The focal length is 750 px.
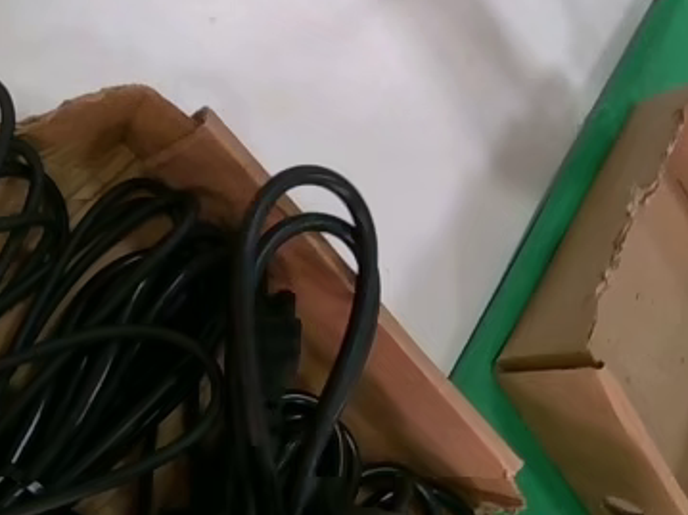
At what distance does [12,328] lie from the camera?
22.4cm

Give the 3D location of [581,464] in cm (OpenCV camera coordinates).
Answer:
(10.7, 9.4, 35.8)

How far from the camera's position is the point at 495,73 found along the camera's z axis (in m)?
0.442

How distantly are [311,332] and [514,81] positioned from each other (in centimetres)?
24.7

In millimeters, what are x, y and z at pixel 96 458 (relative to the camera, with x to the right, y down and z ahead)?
(-71, 58, 210)

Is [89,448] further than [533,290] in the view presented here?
No

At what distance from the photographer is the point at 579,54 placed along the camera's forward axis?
0.515 meters

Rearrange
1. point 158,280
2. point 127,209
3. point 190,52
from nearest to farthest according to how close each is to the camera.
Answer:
point 158,280, point 127,209, point 190,52

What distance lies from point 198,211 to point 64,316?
0.055 meters

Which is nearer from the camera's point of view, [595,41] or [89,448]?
[89,448]

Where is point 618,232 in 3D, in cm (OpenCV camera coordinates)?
(12.9, -1.2, 37.4)

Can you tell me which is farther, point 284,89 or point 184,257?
point 284,89

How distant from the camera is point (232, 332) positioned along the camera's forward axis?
210 millimetres

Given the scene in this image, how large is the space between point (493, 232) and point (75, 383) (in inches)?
9.92

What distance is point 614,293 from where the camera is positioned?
436mm

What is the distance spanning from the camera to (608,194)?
1.366 feet

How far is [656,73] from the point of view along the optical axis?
53.9cm

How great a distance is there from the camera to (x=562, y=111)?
48.0 cm

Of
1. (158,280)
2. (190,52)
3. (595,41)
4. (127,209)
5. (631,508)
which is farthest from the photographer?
(595,41)

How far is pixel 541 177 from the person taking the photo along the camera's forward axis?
1.467 feet

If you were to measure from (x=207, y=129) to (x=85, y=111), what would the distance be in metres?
0.039

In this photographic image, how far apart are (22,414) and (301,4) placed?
0.231 metres

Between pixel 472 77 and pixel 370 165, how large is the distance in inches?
4.22
